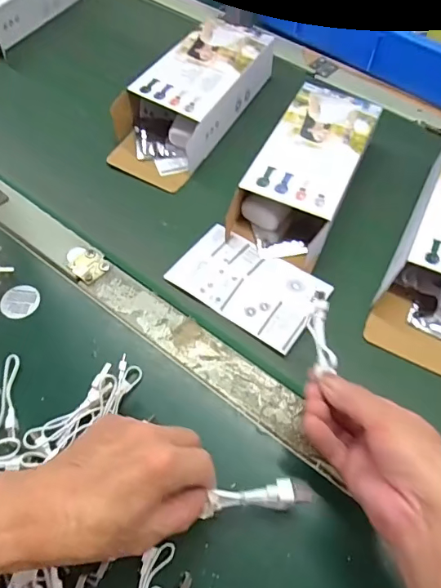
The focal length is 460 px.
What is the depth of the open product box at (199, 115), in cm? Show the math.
Opposite edges: (254, 28), (135, 178)
Actual size ≈ 23.4 cm
Size in pixels = √((254 - 135)² + (178 - 28)²) = 191 px
Distance from the camera = focal length · actual size / size in pixels = 460 · 23.4 / 191 = 56.4 cm
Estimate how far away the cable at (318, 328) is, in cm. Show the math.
Opposite edges: (316, 291), (330, 374)
Actual size ≈ 6.4 cm
Size in pixels = √((330 - 316)² + (374 - 291)²) = 84 px
Distance from the camera = focal length · actual size / size in pixels = 460 · 6.4 / 84 = 35.0 cm
